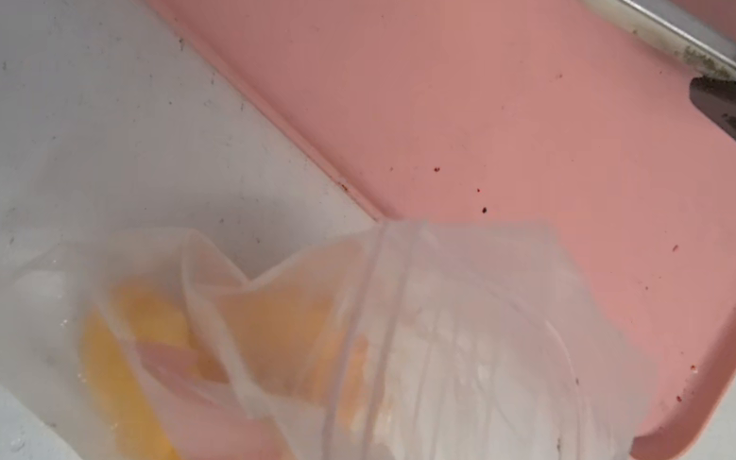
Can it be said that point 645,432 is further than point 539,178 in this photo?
Yes

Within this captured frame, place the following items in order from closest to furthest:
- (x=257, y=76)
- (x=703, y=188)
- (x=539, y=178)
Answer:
1. (x=257, y=76)
2. (x=539, y=178)
3. (x=703, y=188)

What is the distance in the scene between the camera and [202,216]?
0.203 m

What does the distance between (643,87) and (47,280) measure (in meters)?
0.230

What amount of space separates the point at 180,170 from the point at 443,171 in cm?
9.0

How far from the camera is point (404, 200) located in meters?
0.225

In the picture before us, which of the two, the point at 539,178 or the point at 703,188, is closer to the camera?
the point at 539,178

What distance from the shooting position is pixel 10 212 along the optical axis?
0.184 meters

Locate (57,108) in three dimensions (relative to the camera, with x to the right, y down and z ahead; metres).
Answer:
(-0.085, -0.031, 0.185)

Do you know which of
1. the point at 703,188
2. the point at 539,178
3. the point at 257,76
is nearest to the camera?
the point at 257,76

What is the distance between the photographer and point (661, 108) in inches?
10.43

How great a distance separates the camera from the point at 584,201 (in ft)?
0.835

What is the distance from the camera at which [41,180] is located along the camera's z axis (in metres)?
0.186

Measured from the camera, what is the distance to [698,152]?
0.276 m

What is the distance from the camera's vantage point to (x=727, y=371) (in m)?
0.287

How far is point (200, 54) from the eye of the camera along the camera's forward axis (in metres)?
0.195

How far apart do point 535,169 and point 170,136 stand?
0.438 feet

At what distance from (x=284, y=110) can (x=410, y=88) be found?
0.045 meters

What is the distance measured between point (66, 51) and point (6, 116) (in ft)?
0.075

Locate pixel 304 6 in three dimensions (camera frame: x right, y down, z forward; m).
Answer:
(-0.019, -0.066, 0.205)

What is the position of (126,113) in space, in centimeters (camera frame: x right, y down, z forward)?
(-6.9, -3.1, 19.2)

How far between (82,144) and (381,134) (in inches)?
3.61
